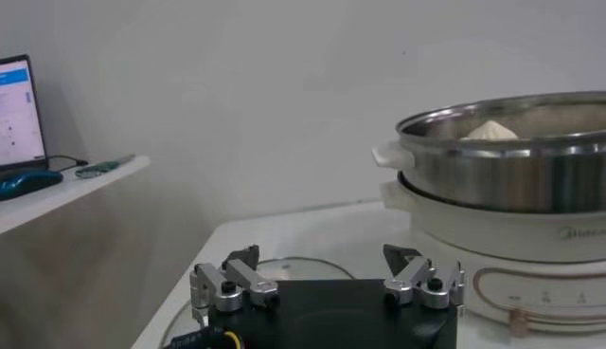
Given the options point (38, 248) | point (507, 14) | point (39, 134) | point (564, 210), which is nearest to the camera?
point (564, 210)

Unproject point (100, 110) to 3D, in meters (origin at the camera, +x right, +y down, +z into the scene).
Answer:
(-0.485, -0.165, 0.743)

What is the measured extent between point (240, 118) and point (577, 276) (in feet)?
2.092

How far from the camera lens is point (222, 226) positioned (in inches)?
30.33

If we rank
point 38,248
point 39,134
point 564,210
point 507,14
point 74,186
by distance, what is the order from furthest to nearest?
point 38,248
point 39,134
point 507,14
point 74,186
point 564,210

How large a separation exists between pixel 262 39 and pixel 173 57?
206 millimetres

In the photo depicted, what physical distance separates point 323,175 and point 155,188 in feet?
1.399

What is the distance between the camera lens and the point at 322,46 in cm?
66.8

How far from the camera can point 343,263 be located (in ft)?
1.732

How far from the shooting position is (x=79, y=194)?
475mm

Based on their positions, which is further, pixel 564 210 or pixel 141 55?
pixel 141 55

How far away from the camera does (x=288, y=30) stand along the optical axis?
663 millimetres

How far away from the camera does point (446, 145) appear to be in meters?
0.322

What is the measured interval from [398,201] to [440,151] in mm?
100

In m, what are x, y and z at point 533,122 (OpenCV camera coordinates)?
(0.354, -0.087, 0.476)

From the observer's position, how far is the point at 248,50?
0.681 meters

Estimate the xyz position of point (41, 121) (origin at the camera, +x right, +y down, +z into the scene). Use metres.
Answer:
(-0.580, -0.128, 0.685)

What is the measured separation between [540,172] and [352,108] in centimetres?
46.2

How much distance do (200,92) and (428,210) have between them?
56.8cm

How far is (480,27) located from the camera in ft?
2.075

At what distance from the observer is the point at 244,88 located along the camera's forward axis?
70.5 cm

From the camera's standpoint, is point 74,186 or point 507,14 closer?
point 74,186
